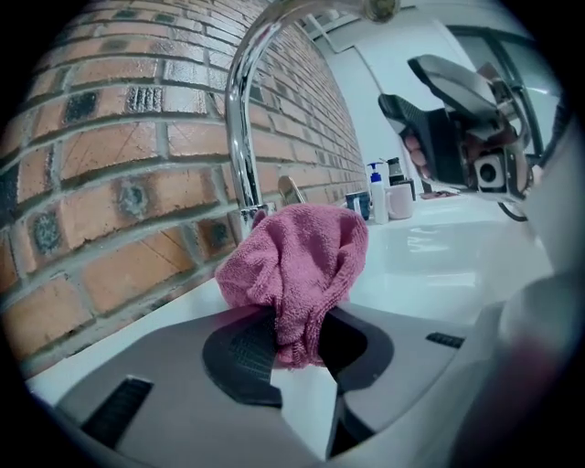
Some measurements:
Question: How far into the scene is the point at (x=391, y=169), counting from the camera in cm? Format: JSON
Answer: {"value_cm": 66.0}

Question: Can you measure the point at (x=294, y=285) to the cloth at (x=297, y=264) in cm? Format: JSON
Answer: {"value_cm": 1.3}

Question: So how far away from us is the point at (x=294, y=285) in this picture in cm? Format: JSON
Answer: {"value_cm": 7.8}

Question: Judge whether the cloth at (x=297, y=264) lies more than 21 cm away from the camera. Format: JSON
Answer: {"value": false}

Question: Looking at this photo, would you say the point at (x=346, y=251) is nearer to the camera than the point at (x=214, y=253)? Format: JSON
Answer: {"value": true}

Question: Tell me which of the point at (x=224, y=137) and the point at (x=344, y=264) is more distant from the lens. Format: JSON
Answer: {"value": "point at (x=224, y=137)"}

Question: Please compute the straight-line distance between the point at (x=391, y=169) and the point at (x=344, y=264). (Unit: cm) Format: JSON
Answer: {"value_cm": 87.8}

